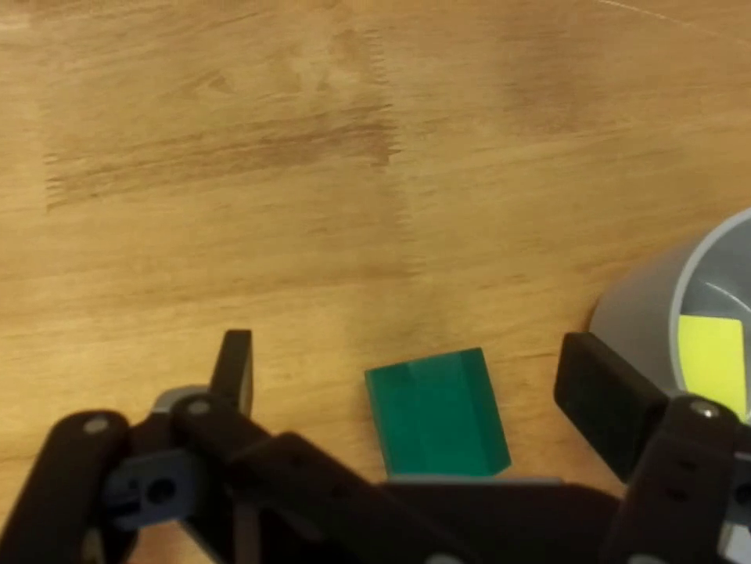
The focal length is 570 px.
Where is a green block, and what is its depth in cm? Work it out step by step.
Location: (436, 413)
Endpoints: (378, 433), (497, 408)
Apparent span = sqrt((497 - 378)**2 + (433 - 408)**2) = 122 px
Actual span ~ 3.7 cm
Distance = focal length * actual span / apparent span = 570 * 3.7 / 122 = 17.3 cm
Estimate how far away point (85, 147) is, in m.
0.22
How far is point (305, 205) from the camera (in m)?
0.22
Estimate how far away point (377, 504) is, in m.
0.08
